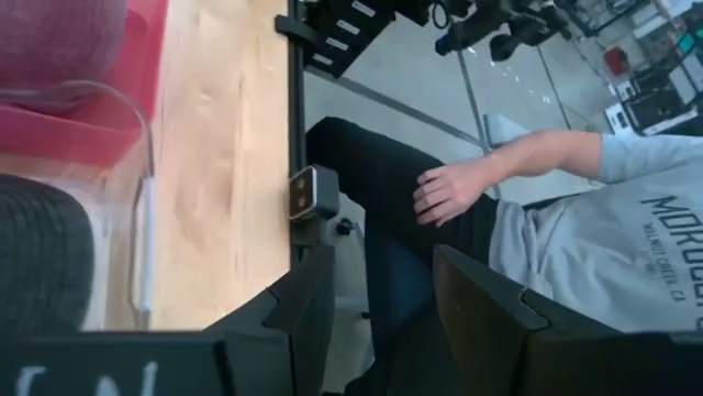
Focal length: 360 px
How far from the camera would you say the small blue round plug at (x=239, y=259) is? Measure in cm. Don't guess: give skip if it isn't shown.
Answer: skip
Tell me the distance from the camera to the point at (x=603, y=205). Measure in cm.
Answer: ~63.0 cm
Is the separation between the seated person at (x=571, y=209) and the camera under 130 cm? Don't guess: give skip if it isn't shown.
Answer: yep
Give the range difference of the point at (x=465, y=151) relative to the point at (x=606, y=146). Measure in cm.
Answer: ~136.8 cm
